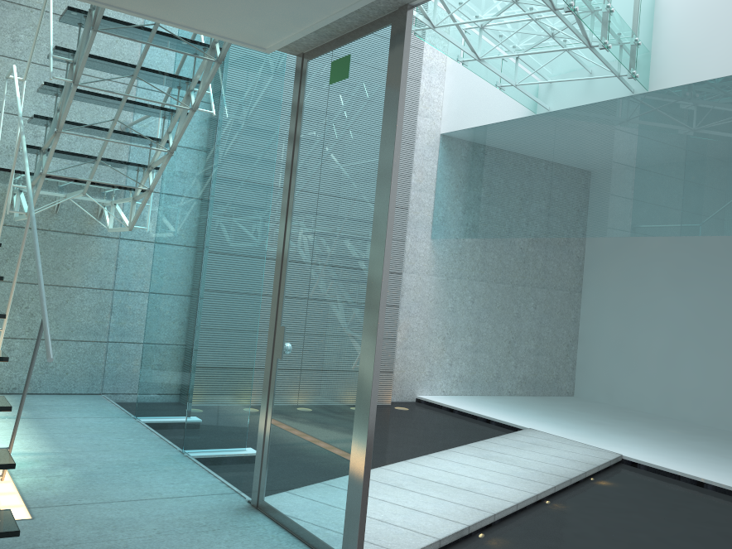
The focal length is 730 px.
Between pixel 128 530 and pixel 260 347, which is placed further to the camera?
pixel 260 347

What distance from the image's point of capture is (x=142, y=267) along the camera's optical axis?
200 inches

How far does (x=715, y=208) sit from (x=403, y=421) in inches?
114

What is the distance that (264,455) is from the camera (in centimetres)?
325

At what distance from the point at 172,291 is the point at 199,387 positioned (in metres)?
0.79

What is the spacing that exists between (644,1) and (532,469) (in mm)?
3348

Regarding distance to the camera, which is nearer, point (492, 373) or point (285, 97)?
point (285, 97)

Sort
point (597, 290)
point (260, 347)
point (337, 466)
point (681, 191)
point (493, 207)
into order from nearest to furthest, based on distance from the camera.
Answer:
point (337, 466), point (260, 347), point (681, 191), point (493, 207), point (597, 290)

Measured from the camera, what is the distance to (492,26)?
17.0 ft

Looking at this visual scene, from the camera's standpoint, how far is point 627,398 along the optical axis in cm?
802

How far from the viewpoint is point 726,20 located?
16.1ft

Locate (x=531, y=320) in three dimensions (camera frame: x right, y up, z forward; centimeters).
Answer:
(184, -51, 821)

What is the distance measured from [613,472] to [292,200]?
3.11 metres

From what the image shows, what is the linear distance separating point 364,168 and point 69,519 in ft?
5.85

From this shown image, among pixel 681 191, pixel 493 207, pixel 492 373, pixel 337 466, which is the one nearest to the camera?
pixel 337 466

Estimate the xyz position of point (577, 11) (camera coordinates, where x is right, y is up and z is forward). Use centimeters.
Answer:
(118, 147, 407)

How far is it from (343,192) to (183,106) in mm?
1703

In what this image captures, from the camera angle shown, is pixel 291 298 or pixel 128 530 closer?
pixel 128 530

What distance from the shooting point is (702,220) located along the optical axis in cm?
495

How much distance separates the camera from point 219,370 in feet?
12.4

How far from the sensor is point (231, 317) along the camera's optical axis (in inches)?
146

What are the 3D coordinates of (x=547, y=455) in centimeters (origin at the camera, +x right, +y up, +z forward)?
(123, -122, 503)

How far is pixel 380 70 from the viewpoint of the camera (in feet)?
9.02
